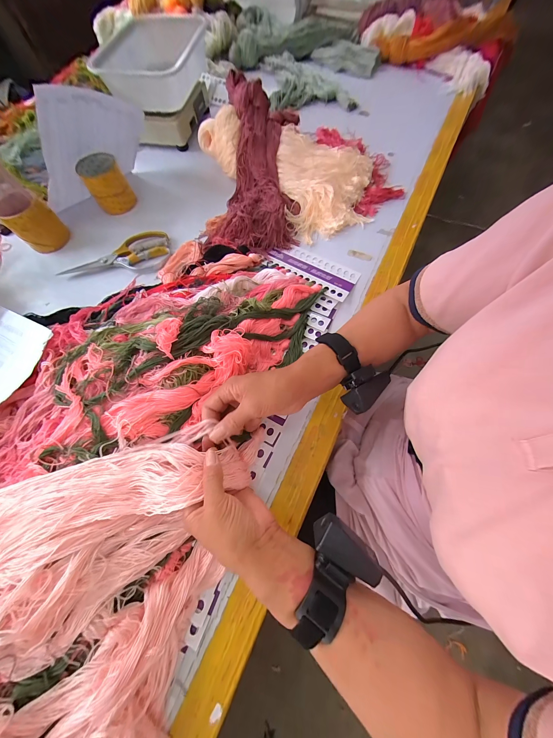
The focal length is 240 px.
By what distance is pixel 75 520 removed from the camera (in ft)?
0.833

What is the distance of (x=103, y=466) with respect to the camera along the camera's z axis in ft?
0.908

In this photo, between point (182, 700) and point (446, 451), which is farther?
point (182, 700)

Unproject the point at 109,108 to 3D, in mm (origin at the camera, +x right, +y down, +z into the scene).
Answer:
(-335, -523, 490)

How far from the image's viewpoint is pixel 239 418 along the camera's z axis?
27.9 centimetres

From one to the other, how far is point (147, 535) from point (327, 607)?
0.201 m

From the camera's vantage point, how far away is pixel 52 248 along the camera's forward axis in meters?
0.523

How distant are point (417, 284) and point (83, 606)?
0.511m

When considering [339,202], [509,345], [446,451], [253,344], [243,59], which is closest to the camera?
[509,345]

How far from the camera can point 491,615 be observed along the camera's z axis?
16.7 cm

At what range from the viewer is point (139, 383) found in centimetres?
31.8

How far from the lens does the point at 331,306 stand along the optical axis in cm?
43.2

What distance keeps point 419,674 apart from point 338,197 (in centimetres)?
68.7

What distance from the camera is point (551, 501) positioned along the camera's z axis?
0.140 metres

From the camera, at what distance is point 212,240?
488 mm

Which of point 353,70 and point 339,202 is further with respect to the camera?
point 353,70

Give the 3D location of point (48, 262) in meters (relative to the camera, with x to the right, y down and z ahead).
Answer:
(-0.472, -0.220, 0.506)

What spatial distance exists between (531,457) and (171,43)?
1157 mm

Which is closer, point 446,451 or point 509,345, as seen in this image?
point 509,345

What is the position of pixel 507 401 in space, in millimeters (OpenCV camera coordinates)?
(164, 23, 174)

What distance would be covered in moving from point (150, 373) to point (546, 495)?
1.230 feet

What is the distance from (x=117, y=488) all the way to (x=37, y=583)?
104 millimetres

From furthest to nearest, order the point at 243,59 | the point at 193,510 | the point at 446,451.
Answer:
the point at 243,59, the point at 193,510, the point at 446,451
